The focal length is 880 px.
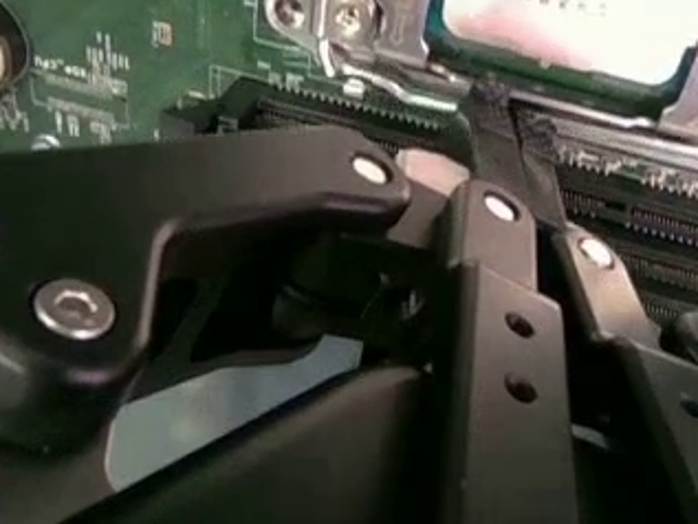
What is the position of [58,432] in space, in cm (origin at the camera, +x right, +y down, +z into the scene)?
(-2.3, 1.4, 7.3)

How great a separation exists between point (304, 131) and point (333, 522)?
0.056 metres

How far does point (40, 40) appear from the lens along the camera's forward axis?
176 millimetres

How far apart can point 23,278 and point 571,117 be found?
99 millimetres

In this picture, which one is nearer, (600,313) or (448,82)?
(600,313)

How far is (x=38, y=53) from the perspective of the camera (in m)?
0.178

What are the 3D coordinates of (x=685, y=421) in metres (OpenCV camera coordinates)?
(0.034, 0.016, 0.088)

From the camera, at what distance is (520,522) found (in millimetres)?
67

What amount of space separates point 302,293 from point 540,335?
3.1 cm

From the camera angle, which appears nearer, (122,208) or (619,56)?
(122,208)

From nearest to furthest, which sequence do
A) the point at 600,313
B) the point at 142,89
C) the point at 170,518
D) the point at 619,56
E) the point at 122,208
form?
the point at 170,518 → the point at 122,208 → the point at 600,313 → the point at 619,56 → the point at 142,89

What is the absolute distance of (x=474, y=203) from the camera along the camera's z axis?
0.370 ft

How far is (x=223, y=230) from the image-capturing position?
92 mm

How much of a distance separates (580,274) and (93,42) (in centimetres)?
10.9

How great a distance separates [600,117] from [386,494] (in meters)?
0.089

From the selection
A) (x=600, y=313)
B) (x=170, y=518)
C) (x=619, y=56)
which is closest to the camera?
(x=170, y=518)

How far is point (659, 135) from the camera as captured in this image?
0.143m

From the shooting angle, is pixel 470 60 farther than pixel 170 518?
Yes

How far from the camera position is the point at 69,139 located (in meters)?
0.190

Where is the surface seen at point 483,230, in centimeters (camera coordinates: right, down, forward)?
(1.7, -0.4, 10.8)

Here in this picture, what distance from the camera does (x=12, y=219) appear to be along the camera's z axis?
0.079 meters

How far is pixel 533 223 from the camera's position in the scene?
11.6 cm
